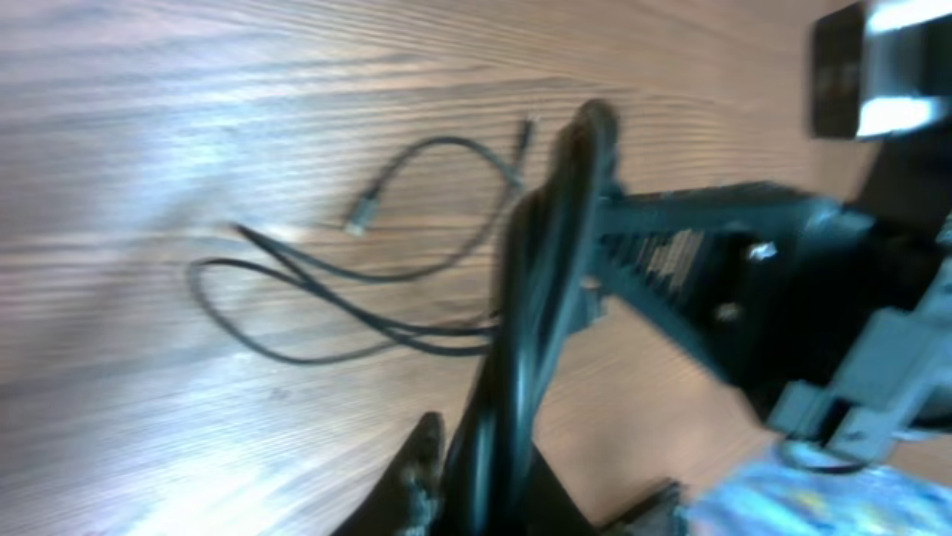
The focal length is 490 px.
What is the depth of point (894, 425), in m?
0.128
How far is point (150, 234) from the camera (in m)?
0.275
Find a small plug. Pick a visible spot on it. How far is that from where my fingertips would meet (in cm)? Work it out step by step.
Where the fingertips would meet: pixel (472, 440), depth: about 9.5 cm
Small plug: pixel (365, 210), depth: about 34.9 cm
Ahead = object depth - fingertip depth = 34.9 - 9.5 = 25.4 cm
Right of the fingertips: about -8.0 cm
Down from the fingertips: about -7.6 cm
Straight-line distance = sqrt(ahead^2 + right^2 + down^2) = sqrt(25.4^2 + (-8.0)^2 + (-7.6)^2) = 27.7 cm
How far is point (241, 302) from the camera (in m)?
0.308
